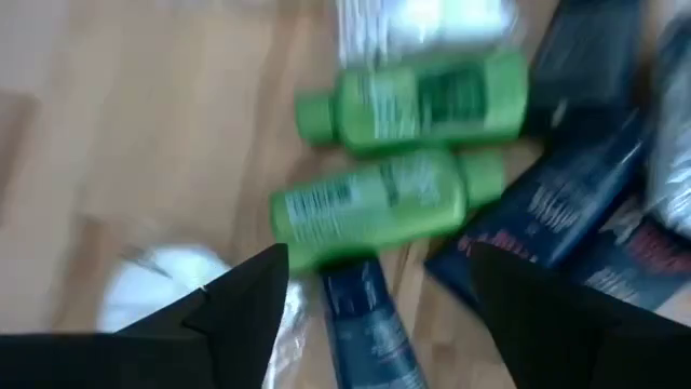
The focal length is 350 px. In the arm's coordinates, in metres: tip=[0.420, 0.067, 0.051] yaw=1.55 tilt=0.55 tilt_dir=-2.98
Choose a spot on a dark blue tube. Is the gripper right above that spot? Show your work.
Dark blue tube: pixel (367, 323)
Going straight down, the gripper lands at: (388, 256)
Gap right in the picture ≈ -0.008 m
Gap up in the picture ≈ -0.027 m
Picture right, in the arm's axes = (cos(yaw), sin(yaw)) = (cos(1.55), sin(1.55)) = (0.021, 1.000)
Picture up, in the arm's axes = (-sin(yaw), cos(yaw)) = (-1.000, 0.021)
Move = gap right * picture right + gap up * picture up = -0.008 * (0.021, 1.000) + (-0.027) * (-1.000, 0.021) = (0.027, -0.009) m
New position = tip + move = (0.420, 0.067) + (0.027, -0.009) = (0.447, 0.058) m
Length of the move = sqrt(0.027^2 + (-0.009)^2) = 0.028 m
Lined up (within 0.02 m)? 0.028 >= 0.02, so no
